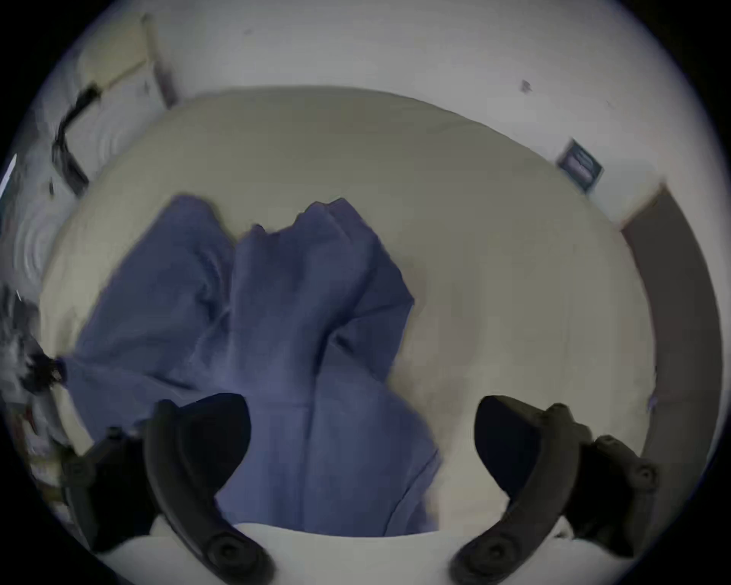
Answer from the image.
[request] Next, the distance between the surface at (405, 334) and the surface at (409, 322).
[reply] 1.1 centimeters.
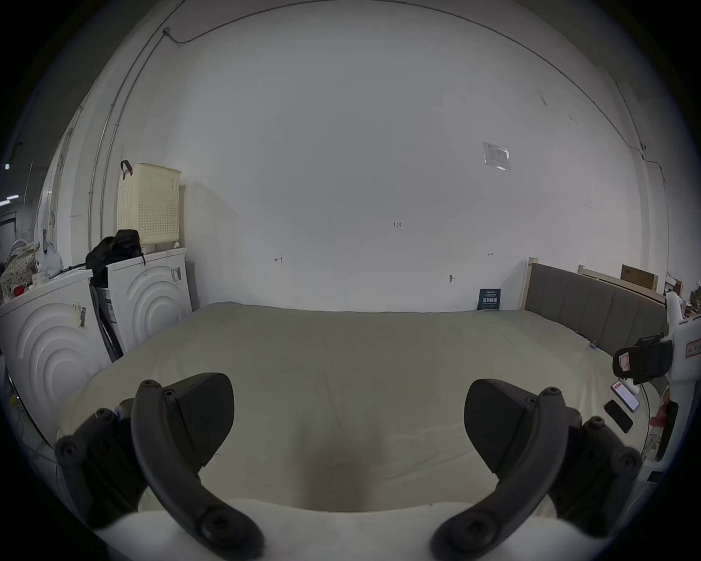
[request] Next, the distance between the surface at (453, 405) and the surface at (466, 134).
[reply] 136.7 centimeters.
